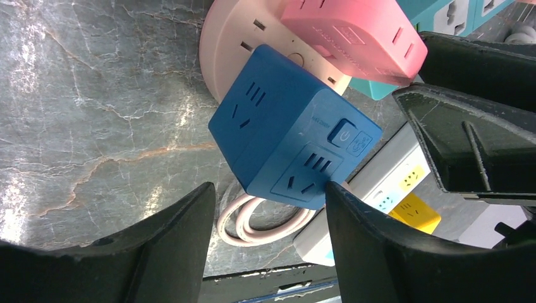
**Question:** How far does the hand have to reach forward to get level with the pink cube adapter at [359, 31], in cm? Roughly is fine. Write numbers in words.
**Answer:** three centimetres

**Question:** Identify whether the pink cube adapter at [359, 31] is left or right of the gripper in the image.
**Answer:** right

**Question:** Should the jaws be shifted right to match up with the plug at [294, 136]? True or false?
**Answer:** true

